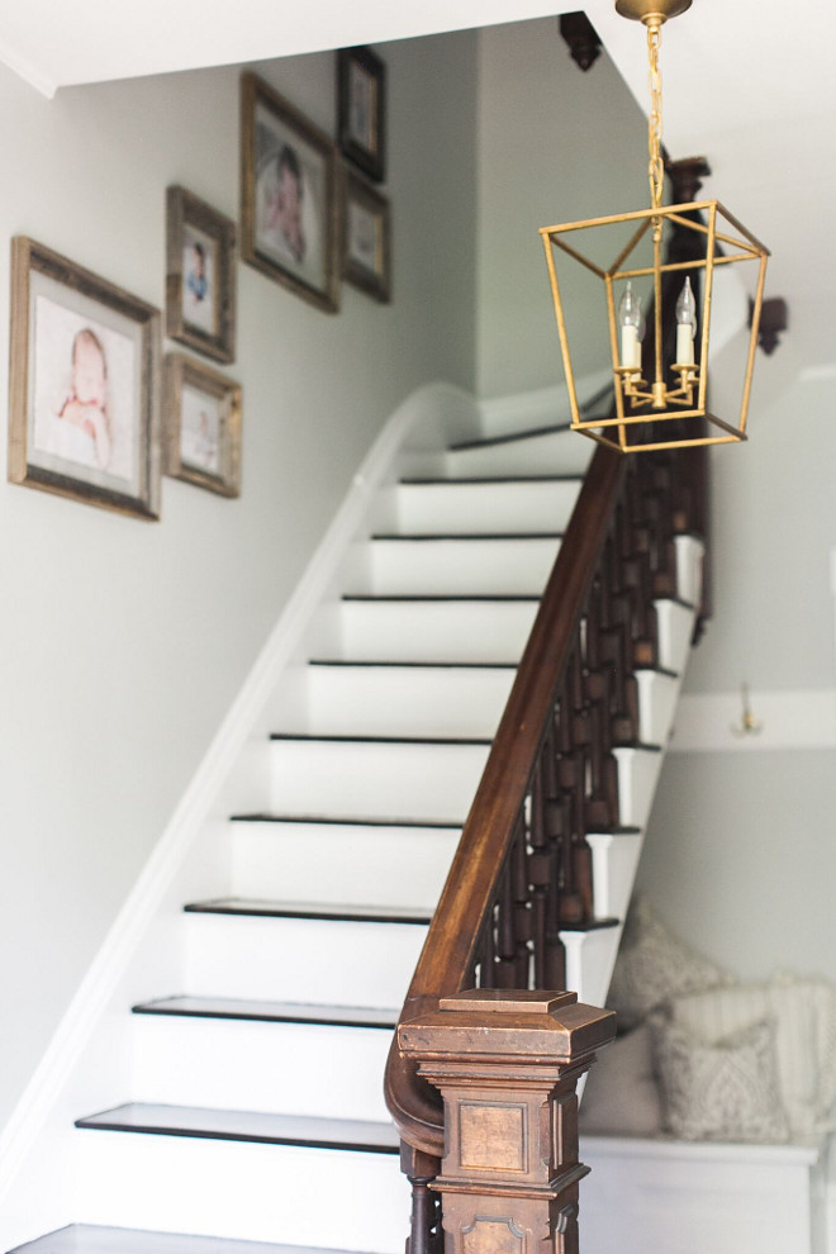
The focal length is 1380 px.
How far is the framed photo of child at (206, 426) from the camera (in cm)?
335.2
